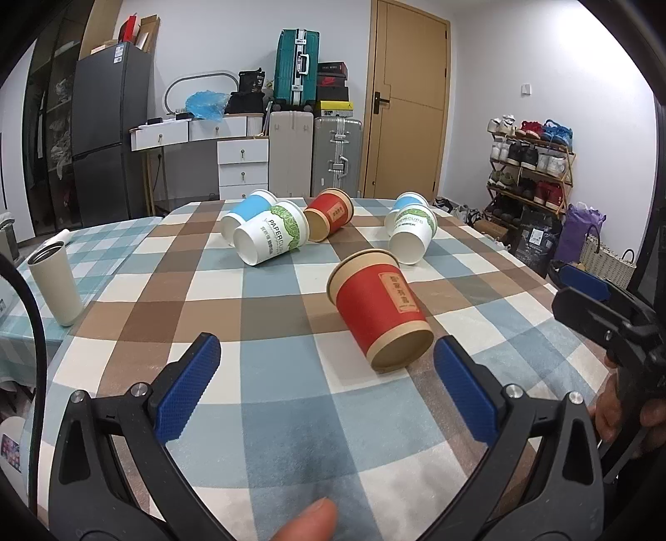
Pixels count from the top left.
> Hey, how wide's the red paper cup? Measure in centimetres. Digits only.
6.4
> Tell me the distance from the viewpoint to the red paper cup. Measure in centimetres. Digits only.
19.6
